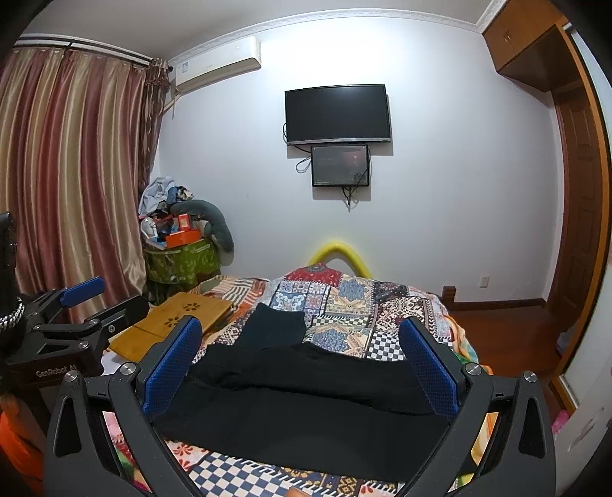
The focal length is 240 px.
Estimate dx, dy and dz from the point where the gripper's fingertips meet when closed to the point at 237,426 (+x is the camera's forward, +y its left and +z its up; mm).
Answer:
(200, 110, -271)

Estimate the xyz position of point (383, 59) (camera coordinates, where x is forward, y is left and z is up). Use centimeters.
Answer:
(122.2, -63.0, 144.8)

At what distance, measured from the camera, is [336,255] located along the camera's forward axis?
68.97 inches

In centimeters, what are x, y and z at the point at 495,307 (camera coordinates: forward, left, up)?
(149.5, -172.1, -46.6)

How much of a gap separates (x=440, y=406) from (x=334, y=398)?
40.1 centimetres

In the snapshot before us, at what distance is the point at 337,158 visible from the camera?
4.921 ft

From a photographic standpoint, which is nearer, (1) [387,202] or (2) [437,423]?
(2) [437,423]

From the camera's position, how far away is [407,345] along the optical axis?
0.346 ft

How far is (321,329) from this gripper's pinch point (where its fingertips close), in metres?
0.60

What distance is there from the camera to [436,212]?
1479 millimetres

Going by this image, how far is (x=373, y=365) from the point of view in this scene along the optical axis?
515mm

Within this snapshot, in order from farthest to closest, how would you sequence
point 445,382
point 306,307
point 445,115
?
point 445,115 → point 306,307 → point 445,382

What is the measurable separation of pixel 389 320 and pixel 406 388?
0.32 meters

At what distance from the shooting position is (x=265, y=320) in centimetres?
79.3

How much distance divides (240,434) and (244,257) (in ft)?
5.67

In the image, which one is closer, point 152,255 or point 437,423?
point 437,423

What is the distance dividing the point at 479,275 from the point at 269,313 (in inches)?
66.91

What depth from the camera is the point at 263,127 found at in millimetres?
1631

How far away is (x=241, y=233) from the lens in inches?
75.64

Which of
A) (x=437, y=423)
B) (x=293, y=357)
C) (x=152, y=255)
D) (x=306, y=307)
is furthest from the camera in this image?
(x=152, y=255)

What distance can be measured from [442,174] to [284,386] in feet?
5.41

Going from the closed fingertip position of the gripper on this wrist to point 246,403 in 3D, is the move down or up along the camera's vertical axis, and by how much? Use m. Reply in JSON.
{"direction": "down", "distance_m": 0.256}

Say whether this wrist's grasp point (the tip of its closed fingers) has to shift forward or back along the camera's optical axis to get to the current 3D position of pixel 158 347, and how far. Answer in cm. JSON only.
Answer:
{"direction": "back", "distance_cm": 4.6}

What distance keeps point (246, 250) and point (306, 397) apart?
1.64 meters

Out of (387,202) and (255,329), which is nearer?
(255,329)

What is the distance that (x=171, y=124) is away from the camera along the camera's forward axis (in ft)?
5.96

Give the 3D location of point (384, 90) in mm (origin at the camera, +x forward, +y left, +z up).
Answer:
(1265, -593, 1128)
